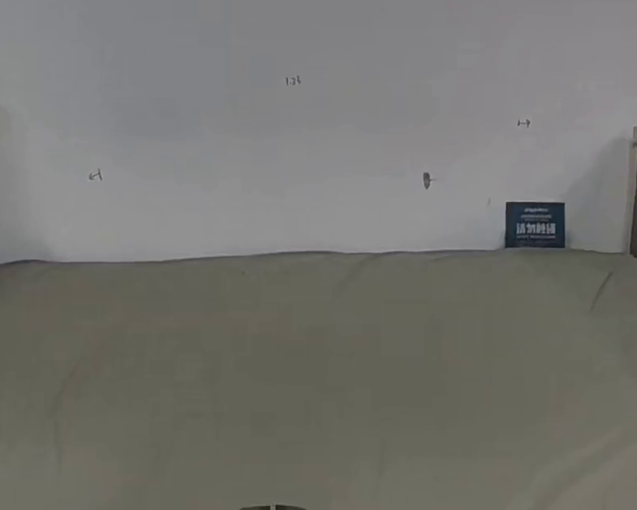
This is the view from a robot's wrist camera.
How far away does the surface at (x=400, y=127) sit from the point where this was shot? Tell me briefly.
Around 118.8 cm.
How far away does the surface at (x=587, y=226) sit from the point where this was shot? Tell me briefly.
Around 119.5 cm.
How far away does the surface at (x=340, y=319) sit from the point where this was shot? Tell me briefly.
Around 79.8 cm.
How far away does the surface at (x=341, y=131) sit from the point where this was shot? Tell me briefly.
Around 120.9 cm.
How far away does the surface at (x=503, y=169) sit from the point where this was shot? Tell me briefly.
Around 118.7 cm.
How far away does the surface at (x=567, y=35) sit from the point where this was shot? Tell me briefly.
Around 106.5 cm.
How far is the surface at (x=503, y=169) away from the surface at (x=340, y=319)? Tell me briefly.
Somewhere around 69.9 cm.
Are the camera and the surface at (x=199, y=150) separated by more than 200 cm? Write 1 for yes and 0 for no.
0
